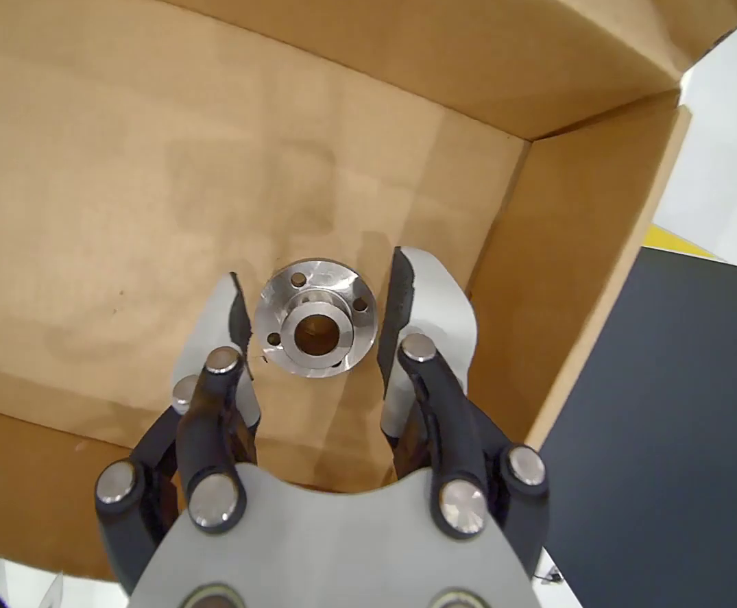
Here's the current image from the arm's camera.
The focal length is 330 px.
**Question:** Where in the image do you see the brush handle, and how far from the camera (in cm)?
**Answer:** This photo doesn't show any brush handle.

